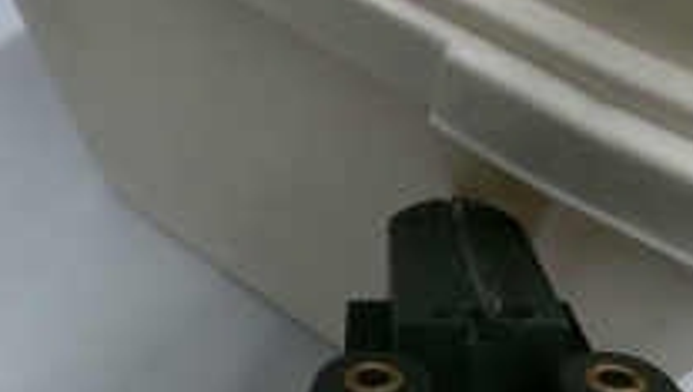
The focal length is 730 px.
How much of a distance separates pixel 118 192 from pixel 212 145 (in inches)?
2.47

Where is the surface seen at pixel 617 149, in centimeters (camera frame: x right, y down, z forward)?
(2.9, -0.5, 7.5)

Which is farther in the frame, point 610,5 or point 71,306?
point 71,306

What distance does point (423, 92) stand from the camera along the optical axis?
88mm

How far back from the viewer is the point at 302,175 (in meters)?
0.145

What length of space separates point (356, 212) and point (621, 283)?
55mm

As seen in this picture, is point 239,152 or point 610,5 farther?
point 239,152

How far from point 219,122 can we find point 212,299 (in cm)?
6.2

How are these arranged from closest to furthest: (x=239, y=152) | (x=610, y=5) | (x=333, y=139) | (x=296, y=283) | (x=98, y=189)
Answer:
1. (x=610, y=5)
2. (x=333, y=139)
3. (x=239, y=152)
4. (x=296, y=283)
5. (x=98, y=189)

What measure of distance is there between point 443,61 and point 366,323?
1.29 inches

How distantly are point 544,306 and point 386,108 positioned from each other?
1.51 inches

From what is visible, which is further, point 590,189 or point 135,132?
point 135,132

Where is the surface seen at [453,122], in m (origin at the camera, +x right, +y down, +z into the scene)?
(0.013, -0.009, 0.087)

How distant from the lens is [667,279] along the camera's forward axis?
9.2cm

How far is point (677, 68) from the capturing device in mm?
75

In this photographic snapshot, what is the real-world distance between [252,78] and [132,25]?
0.037 meters

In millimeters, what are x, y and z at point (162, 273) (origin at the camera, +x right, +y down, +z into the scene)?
(-50, 21, 203)

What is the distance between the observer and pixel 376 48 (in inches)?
3.50

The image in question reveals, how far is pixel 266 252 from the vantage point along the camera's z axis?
0.597 feet

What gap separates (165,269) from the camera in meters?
0.204

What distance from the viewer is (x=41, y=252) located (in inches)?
8.14

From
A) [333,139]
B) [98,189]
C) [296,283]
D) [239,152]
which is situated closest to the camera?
[333,139]

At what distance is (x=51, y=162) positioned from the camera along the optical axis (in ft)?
0.740
